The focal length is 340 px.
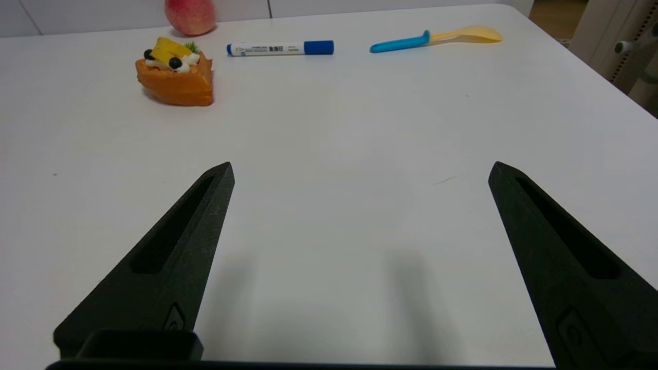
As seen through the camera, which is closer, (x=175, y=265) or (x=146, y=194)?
(x=175, y=265)

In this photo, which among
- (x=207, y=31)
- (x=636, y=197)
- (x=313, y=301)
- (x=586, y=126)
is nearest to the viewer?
(x=313, y=301)

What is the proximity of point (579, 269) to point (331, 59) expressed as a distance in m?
0.435

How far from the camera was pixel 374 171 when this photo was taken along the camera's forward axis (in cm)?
29.6

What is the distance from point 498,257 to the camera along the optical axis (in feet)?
0.746

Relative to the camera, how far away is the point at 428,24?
539mm

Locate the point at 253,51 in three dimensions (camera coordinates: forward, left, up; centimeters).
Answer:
(47.9, 11.2, 19.8)

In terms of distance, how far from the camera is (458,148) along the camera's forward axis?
31.3cm

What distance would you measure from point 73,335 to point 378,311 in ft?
0.544

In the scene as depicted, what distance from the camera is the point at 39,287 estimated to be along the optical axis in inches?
8.97

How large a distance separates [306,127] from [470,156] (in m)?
0.162

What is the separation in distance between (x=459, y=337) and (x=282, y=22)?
0.571 metres

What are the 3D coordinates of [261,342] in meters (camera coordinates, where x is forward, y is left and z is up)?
(0.196, 0.041, -0.090)

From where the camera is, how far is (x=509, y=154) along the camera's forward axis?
0.994 feet

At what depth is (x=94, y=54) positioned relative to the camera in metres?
0.531

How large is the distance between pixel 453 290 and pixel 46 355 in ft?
0.816

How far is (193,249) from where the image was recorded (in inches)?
3.91

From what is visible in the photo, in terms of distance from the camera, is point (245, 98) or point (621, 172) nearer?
point (621, 172)

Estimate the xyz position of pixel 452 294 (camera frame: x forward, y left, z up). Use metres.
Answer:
(0.211, -0.076, -0.066)

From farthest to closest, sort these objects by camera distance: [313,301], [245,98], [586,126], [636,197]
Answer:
[245,98], [586,126], [636,197], [313,301]

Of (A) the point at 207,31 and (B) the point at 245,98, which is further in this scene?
(A) the point at 207,31

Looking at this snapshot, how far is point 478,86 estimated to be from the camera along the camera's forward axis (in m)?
0.391

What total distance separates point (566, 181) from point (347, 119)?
207 mm
